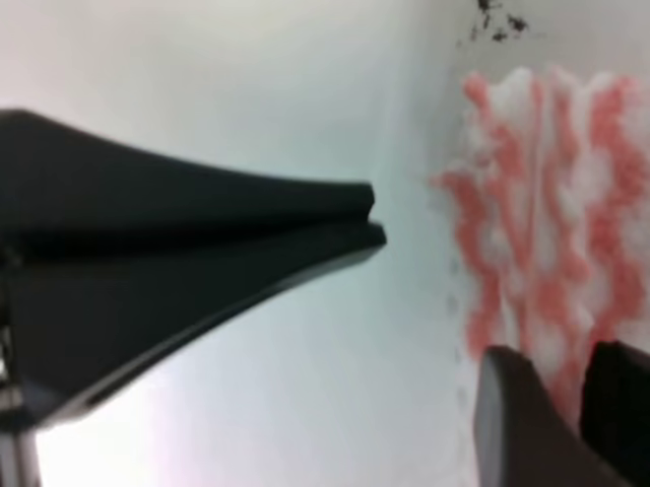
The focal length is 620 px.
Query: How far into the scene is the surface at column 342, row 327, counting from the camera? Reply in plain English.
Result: That's 0.172 metres.
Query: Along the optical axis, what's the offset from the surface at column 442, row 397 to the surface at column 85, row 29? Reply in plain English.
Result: 0.039 metres.
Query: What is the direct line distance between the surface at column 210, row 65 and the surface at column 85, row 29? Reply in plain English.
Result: Somewhere around 0.051 metres.
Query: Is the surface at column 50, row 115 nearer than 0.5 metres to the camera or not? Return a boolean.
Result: true
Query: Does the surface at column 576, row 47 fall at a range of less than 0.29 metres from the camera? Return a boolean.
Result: true
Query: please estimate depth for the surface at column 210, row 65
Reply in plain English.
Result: It's roughly 0.180 metres from the lens.
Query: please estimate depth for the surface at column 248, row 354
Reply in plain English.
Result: The depth is 0.189 metres.
